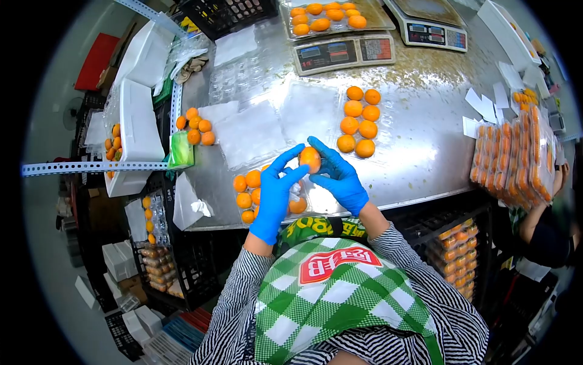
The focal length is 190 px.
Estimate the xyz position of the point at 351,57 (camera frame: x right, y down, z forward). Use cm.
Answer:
(15.0, -40.1, 47.7)

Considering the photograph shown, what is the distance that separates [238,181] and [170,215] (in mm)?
361

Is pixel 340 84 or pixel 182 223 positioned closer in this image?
pixel 340 84

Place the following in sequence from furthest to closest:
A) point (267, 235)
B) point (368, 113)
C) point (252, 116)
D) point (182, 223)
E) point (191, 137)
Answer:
point (182, 223)
point (191, 137)
point (252, 116)
point (368, 113)
point (267, 235)

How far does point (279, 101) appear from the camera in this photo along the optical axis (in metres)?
0.554

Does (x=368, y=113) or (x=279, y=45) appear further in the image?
(x=279, y=45)

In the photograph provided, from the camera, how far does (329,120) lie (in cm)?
51.6

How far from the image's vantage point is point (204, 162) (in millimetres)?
622

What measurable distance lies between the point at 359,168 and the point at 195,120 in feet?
1.934

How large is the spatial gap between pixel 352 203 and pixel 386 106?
14.01 inches

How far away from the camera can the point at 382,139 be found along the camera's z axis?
0.499 m

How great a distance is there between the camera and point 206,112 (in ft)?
1.968

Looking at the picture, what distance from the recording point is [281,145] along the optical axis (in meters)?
0.529

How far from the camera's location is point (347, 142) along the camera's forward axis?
47.7 cm

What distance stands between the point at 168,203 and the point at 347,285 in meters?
0.722

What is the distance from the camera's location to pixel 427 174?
0.481 m

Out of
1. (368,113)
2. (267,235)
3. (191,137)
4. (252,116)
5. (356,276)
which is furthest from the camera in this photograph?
(191,137)

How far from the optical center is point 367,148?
46.7 centimetres

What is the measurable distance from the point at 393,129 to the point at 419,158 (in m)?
0.121

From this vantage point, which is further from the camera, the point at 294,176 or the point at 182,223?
the point at 182,223

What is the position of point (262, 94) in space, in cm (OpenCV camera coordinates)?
(-14.3, -30.8, 57.1)

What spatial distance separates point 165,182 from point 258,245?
562 millimetres

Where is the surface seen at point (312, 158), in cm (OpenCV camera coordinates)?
(1.4, -4.7, 32.6)
